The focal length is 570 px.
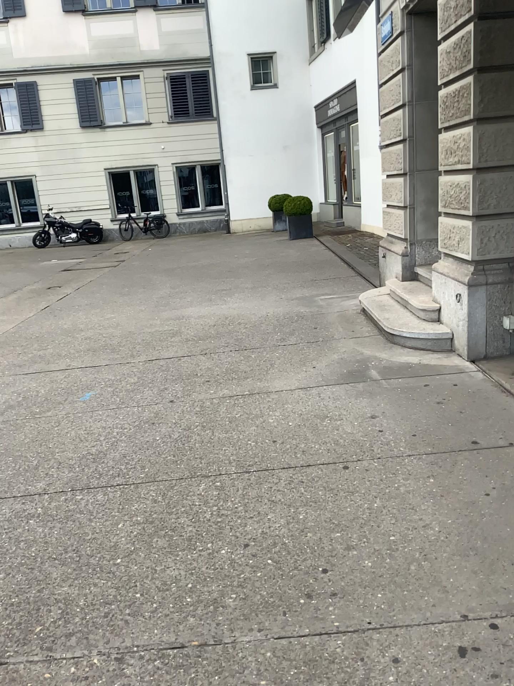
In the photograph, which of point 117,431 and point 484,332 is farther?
point 484,332

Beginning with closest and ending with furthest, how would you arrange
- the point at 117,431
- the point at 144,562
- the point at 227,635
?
the point at 227,635, the point at 144,562, the point at 117,431

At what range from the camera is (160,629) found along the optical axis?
6.46 feet

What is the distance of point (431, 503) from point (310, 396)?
1.48 metres

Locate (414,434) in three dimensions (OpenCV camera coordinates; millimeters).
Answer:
(894, 554, 3197)

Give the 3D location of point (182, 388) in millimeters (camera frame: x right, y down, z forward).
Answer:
(-559, 402, 4312)

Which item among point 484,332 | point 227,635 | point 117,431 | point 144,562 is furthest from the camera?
point 484,332

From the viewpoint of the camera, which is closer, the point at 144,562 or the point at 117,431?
the point at 144,562

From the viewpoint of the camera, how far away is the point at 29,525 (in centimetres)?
268

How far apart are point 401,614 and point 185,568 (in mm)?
852

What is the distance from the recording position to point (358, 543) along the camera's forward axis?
90.3 inches

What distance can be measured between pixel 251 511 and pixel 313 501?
291 millimetres

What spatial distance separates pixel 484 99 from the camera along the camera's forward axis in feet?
12.6

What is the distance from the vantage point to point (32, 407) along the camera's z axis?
14.0 ft

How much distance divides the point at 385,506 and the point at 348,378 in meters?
1.71

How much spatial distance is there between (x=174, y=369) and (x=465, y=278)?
2.40 meters

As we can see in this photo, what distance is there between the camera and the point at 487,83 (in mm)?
3811

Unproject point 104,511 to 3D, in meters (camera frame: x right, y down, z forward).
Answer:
(-0.73, 0.84, 2.73)

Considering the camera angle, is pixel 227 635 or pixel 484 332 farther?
pixel 484 332

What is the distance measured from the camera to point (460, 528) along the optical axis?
7.59 feet

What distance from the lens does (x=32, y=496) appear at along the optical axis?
9.69 feet

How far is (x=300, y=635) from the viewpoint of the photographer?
1875mm

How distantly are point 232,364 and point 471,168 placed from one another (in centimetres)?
232
